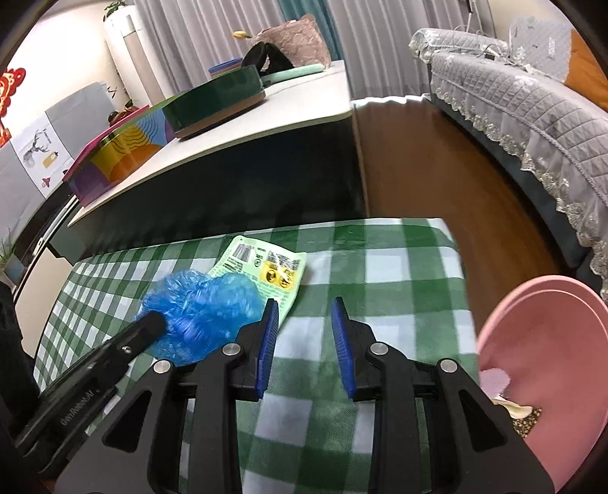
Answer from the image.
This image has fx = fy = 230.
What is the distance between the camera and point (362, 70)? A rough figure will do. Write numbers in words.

One hundred thirty-seven centimetres

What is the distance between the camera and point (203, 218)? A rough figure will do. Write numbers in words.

Twenty-four centimetres

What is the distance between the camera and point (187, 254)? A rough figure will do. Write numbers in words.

Twenty-five centimetres

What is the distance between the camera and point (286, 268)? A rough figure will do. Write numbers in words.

Eighteen centimetres

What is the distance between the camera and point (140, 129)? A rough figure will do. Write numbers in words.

Twenty-five centimetres

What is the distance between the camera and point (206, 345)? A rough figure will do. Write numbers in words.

Thirteen centimetres

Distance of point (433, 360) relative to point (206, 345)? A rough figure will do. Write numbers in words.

Fourteen centimetres

